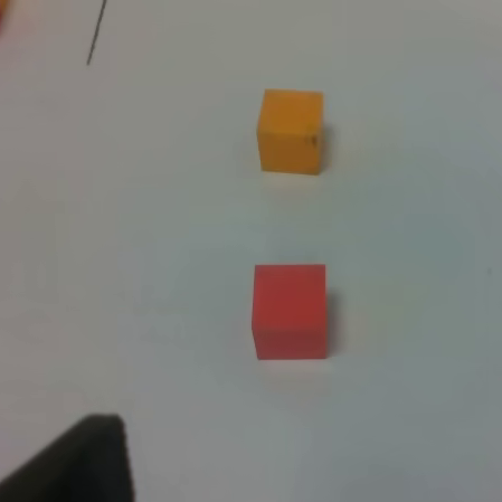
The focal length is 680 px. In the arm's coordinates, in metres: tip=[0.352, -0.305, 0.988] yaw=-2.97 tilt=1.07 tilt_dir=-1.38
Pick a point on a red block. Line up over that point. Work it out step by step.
Red block: at (289, 312)
Where the gripper would land: below the picture
Offset right in the picture ≈ -0.026 m
Offset up in the picture ≈ 0.158 m
Picture right, in the arm's axes = (cos(yaw), sin(yaw)) = (cos(-2.97), sin(-2.97)) = (-0.985, -0.171)
Picture up, in the arm's axes = (-sin(yaw), cos(yaw)) = (0.171, -0.985)
Move = offset right × picture right + offset up × picture up = -0.026 × (-0.985, -0.171) + 0.158 × (0.171, -0.985) = (0.053, -0.151) m
Goal = tip + move = (0.352, -0.305) + (0.053, -0.151) = (0.405, -0.456) m
Distance to move = √(0.053² + (-0.151)²) = 0.160 m
Lined up already (within 0.02 m)? 0.160 ≥ 0.02, so no
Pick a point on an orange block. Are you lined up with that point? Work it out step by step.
Orange block: at (291, 132)
Where the gripper would land: below the picture
Offset right in the picture ≈ -0.027 m
Offset up in the picture ≈ 0.295 m
Picture right, in the arm's axes = (cos(yaw), sin(yaw)) = (cos(-2.97), sin(-2.97)) = (-0.985, -0.171)
Picture up, in the arm's axes = (-sin(yaw), cos(yaw)) = (0.171, -0.985)
Move = offset right × picture right + offset up × picture up = -0.027 × (-0.985, -0.171) + 0.295 × (0.171, -0.985) = (0.077, -0.286) m
Goal = tip + move = (0.352, -0.305) + (0.077, -0.286) = (0.429, -0.591) m
Distance to move = √(0.077² + (-0.286)²) = 0.296 m
Lined up (within 0.02 m)? 0.296 ≥ 0.02, so no
